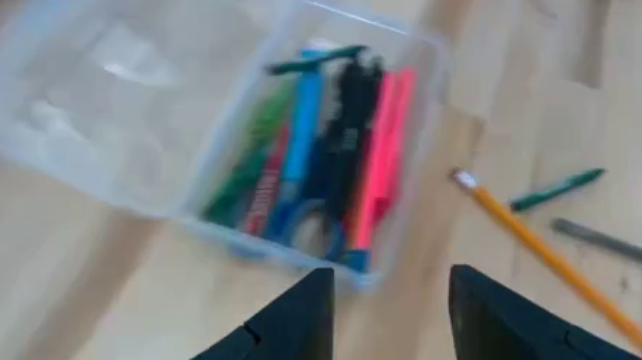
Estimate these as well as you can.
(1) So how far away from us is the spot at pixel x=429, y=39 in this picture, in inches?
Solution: 16.3 inches.
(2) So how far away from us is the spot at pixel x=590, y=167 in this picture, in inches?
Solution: 14.0 inches.
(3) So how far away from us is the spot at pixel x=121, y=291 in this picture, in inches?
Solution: 10.9 inches.
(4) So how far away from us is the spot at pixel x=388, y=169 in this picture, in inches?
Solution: 12.8 inches.
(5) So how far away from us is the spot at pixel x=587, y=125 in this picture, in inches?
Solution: 14.9 inches.
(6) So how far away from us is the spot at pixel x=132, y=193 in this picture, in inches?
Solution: 12.2 inches.
